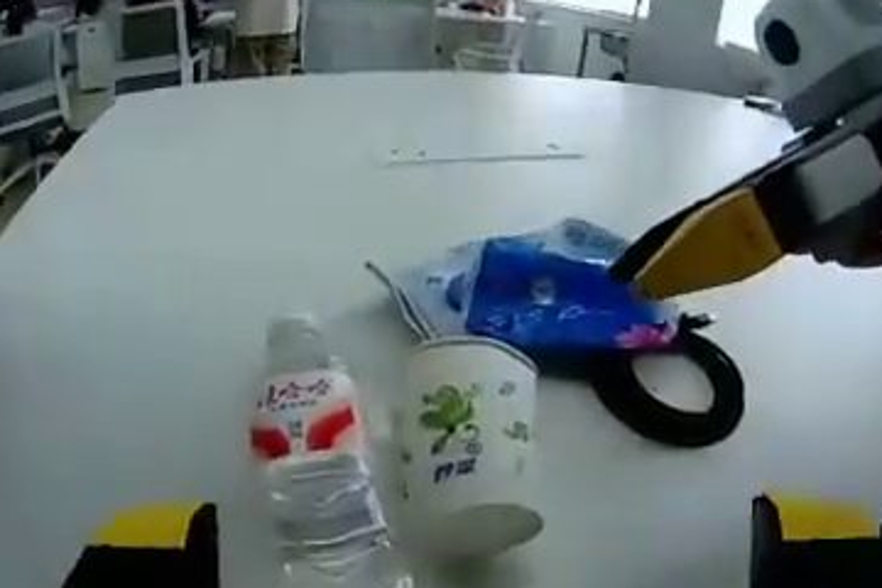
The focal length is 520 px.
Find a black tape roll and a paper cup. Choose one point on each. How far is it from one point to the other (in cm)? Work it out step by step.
Black tape roll: pixel (628, 400), depth ≈ 28.8 cm
Paper cup: pixel (464, 420), depth ≈ 20.2 cm
Offset in the image plane ≈ 9.3 cm
Depth offset = 28.8 − 20.2 = 8.6 cm
Total distance = √(offset in the image plane² + depth offset²) = √(9.3² + 8.6²) = 12.7 cm
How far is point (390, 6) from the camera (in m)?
1.61
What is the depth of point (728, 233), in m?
0.14
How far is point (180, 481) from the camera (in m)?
0.21
